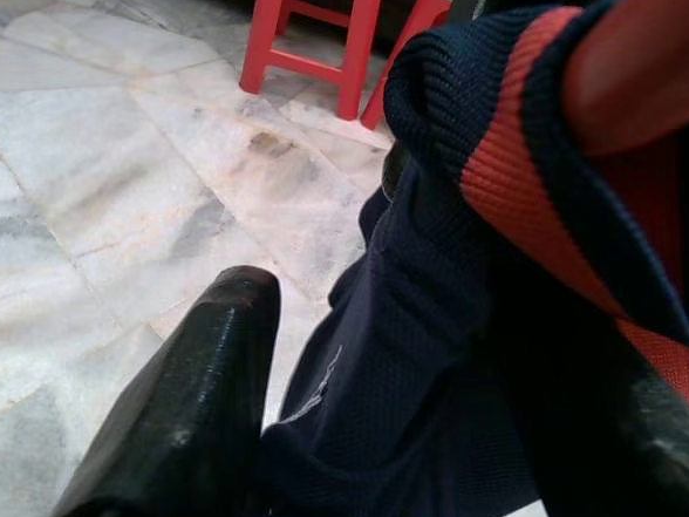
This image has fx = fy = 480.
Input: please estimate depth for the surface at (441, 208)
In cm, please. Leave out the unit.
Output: 6.7
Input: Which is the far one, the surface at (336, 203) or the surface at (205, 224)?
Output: surface at (336, 203)
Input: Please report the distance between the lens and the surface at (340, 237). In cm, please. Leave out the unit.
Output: 111.0
